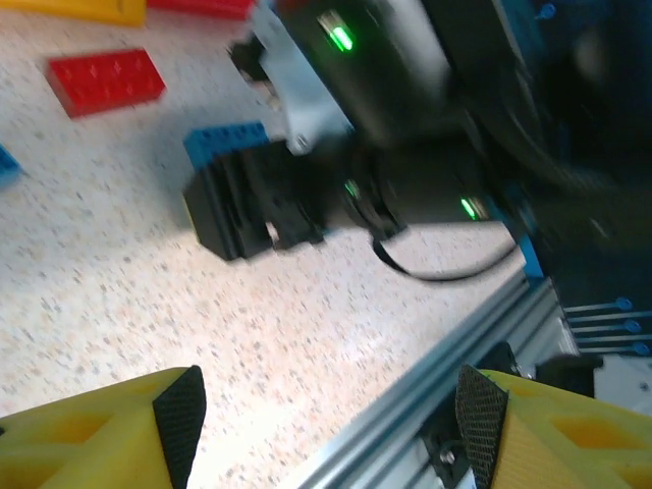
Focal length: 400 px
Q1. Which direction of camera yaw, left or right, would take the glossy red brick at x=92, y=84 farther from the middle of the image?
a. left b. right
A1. b. right

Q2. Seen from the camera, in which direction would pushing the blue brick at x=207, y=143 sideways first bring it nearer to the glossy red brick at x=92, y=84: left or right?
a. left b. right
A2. a. left

